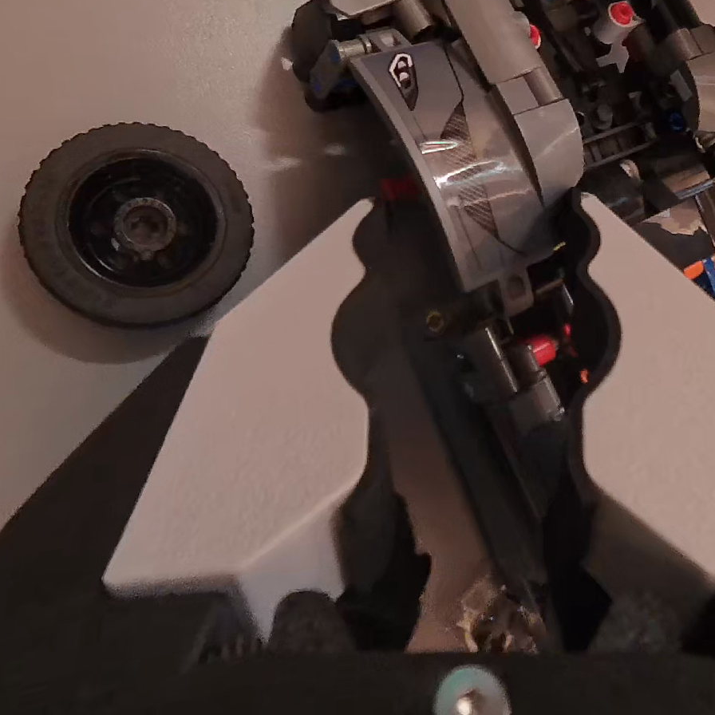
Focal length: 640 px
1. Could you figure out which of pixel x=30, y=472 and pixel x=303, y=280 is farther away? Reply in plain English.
pixel x=30, y=472
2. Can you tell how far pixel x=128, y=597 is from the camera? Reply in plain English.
Its depth is about 70 millimetres.
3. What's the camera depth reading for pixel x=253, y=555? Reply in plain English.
71 millimetres, roughly.
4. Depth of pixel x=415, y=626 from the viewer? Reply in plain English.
Estimated at 177 millimetres.
